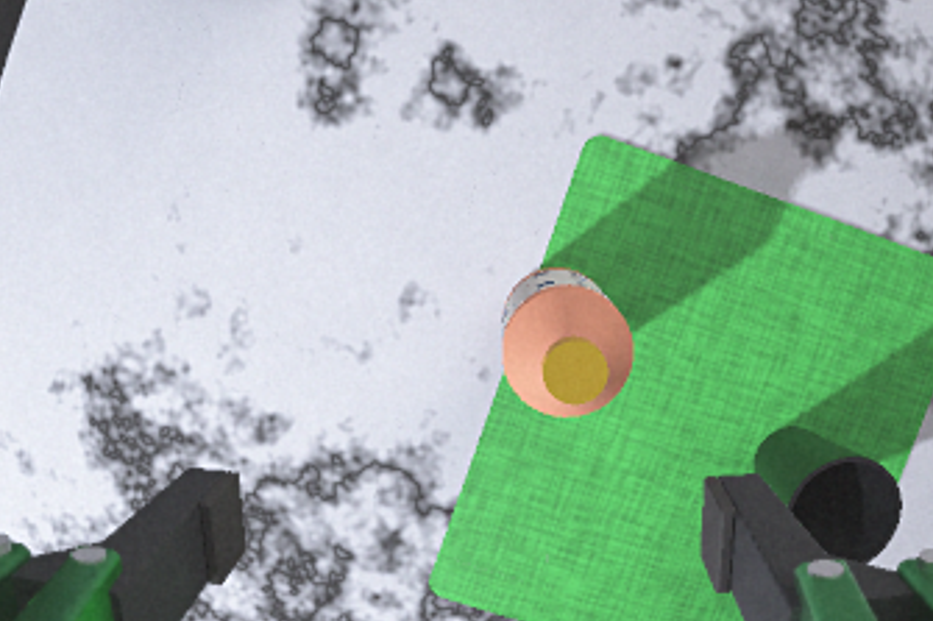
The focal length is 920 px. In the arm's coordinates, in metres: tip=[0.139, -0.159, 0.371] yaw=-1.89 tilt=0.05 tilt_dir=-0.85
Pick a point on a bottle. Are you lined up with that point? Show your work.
Bottle: pixel (563, 343)
Spot straight below the gripper: (494, 268)
Gap right in the picture ~ 0.033 m
Gap up in the picture ~ -0.018 m
Picture right, in the arm's axes = (cos(yaw), sin(yaw)) = (cos(-1.89), sin(-1.89)) = (-0.314, -0.949)
Picture up, in the arm's axes = (-sin(yaw), cos(yaw)) = (0.949, -0.314)
Move = gap right * picture right + gap up * picture up = 0.033 * (-0.314, -0.949) + (-0.018) * (0.949, -0.314) = (-0.027, -0.026) m
Target = tip + move = (0.139, -0.159) + (-0.027, -0.026) = (0.112, -0.185) m
Length of the move = sqrt((-0.027)**2 + (-0.026)**2) = 0.037 m
Lined up (within 0.02 m)? 0.037 >= 0.02, so no
